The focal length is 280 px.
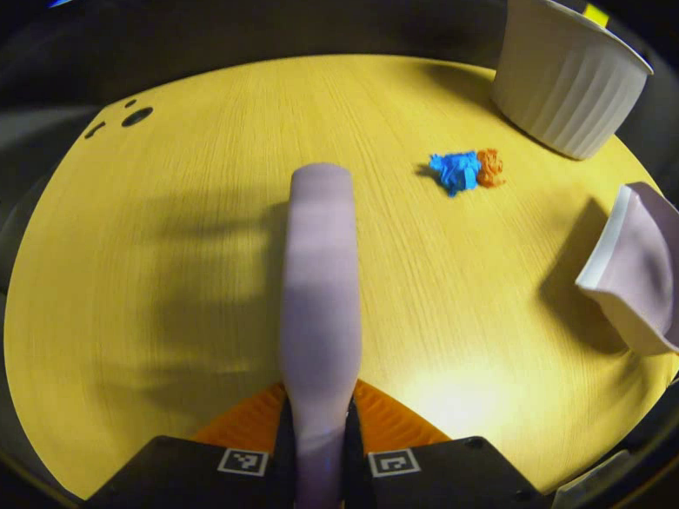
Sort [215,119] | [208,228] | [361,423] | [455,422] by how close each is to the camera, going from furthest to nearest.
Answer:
[215,119], [208,228], [455,422], [361,423]

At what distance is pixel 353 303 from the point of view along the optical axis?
0.123 meters

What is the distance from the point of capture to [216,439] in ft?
0.244

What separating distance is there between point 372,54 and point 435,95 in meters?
0.210

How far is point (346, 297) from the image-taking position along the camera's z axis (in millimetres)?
122

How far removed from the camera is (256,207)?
20.3 cm

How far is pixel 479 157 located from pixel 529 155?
0.127 metres

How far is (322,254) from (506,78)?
1.312ft

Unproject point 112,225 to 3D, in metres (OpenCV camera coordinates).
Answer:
(-0.203, -0.031, 0.188)

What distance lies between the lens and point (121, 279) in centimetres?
16.5

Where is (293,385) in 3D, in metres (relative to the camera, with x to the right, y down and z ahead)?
(-0.019, 0.063, 0.105)

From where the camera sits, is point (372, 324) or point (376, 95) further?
point (376, 95)

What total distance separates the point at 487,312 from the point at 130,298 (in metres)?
0.255

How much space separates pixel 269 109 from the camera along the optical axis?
10.99 inches

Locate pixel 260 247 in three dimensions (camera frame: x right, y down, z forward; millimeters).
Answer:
(-55, -6, 186)

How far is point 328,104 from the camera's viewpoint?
0.937 ft

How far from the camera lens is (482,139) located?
27.0 cm

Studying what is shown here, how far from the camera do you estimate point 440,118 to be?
285 millimetres

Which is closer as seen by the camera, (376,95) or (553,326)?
(553,326)

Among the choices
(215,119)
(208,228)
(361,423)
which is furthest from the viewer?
(215,119)

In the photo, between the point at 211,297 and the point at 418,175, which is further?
the point at 418,175

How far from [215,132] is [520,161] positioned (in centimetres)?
34.6

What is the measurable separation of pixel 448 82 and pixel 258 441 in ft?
1.760
